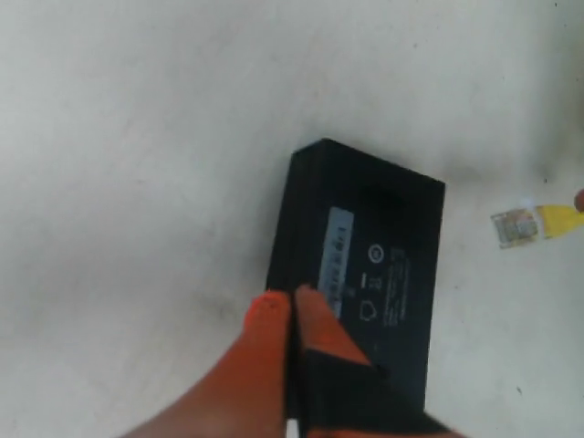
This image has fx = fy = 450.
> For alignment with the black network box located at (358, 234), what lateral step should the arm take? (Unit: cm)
right: 1.8
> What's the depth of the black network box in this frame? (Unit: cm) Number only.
13.4
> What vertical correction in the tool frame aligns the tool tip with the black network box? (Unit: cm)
up: 1.5
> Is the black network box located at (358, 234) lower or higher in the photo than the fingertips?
higher
